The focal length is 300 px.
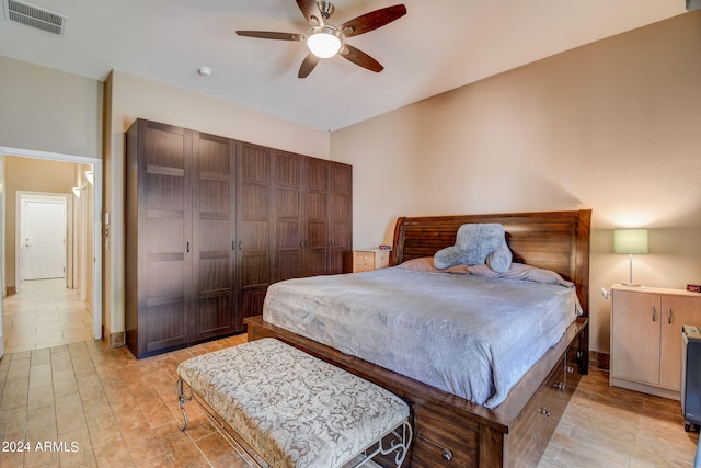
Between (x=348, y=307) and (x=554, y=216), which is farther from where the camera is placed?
(x=554, y=216)

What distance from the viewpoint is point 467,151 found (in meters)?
3.82

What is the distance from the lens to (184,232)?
3.35 meters

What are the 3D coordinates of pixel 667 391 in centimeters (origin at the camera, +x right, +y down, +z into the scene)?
(248, 123, 236)

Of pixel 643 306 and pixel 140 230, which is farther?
pixel 140 230

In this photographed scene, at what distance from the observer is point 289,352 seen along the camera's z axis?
200cm

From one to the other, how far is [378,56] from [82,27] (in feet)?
8.91

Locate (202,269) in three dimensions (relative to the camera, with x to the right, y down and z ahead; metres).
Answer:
(-1.71, 0.40, 3.47)

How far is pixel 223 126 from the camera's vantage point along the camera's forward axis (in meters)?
4.21

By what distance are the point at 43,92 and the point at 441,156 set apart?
4.64 meters

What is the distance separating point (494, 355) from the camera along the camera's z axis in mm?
1368

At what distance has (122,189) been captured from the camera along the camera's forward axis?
3.42 m

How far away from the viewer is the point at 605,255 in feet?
9.57

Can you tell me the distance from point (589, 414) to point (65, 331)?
562cm

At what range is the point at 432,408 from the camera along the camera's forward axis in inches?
57.1

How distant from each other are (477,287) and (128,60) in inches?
164

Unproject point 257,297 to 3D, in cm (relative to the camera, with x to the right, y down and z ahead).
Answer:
(-122, 84, 396)

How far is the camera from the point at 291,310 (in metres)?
2.37

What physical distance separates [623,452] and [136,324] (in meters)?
4.04

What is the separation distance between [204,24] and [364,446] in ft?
11.0

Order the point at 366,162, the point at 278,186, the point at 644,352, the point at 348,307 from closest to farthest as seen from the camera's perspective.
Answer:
the point at 348,307 → the point at 644,352 → the point at 278,186 → the point at 366,162

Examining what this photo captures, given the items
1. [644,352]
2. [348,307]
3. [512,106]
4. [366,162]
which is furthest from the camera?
[366,162]

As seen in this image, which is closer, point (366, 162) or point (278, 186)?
point (278, 186)
